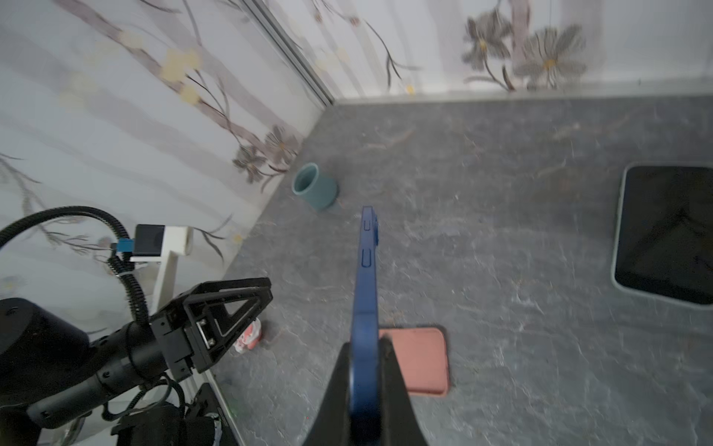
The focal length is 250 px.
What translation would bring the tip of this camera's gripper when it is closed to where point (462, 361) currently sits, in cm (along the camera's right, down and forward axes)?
(12.4, 12.5, 22.5)

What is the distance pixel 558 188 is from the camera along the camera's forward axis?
1.148ft

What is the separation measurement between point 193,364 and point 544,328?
0.379 metres

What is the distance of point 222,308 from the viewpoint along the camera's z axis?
0.275m

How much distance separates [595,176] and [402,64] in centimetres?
42.3

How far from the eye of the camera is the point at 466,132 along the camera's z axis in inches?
18.51

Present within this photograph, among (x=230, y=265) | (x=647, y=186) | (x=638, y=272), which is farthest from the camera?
(x=230, y=265)

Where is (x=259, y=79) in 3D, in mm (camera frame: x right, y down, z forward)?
(-289, -340, 681)

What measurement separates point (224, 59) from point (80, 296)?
0.581m

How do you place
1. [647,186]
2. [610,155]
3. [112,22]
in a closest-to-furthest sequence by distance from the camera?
1. [647,186]
2. [610,155]
3. [112,22]

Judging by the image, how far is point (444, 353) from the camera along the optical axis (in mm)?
334

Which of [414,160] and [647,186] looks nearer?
[647,186]

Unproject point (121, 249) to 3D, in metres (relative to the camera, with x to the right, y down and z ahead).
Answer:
(-0.249, 0.035, 0.256)

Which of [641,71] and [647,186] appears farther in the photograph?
[641,71]

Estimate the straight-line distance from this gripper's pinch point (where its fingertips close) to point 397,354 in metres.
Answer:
0.307

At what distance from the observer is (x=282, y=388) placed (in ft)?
1.440

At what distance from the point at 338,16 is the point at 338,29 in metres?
0.032

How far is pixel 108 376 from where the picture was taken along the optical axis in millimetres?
236

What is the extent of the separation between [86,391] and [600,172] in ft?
1.989

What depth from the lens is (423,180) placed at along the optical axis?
1.556ft

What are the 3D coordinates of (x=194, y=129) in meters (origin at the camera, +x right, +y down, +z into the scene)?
(-0.414, -0.191, 0.606)

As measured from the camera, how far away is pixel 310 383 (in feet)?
1.362

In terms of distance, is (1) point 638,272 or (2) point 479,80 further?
(2) point 479,80

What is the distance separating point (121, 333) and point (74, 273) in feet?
1.439

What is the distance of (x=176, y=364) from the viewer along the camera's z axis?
236 millimetres

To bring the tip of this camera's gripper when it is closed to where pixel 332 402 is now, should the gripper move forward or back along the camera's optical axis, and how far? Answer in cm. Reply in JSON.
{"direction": "back", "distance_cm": 2.8}

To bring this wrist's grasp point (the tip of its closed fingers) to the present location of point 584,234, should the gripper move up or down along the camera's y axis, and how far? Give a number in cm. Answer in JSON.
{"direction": "up", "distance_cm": 2.6}
